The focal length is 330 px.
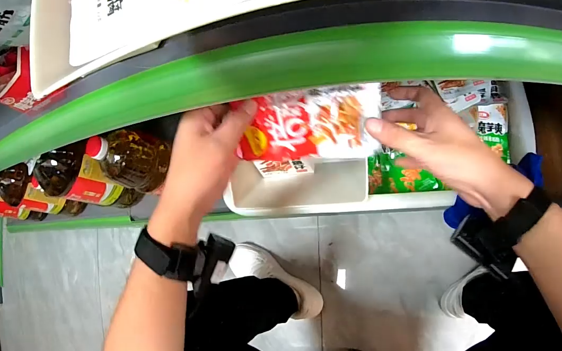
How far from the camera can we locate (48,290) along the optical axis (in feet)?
3.369

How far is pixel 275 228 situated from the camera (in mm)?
799

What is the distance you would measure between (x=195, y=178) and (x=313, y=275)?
1.796 ft

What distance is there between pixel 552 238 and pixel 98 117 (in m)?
0.395

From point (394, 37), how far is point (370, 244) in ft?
2.010

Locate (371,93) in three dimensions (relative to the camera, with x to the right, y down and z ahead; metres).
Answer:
(0.087, -0.082, 0.306)

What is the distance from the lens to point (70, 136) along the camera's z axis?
272mm

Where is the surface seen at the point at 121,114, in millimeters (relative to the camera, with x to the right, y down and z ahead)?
(-136, -54, 251)

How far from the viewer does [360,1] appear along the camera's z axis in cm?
17.0

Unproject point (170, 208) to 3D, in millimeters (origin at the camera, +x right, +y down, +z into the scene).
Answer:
(-99, 28, 279)

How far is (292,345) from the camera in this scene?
0.728m

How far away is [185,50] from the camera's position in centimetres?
21.0

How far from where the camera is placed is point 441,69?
0.596 ft

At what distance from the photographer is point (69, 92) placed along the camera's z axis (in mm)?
248

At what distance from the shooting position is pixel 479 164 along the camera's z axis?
22.7 centimetres
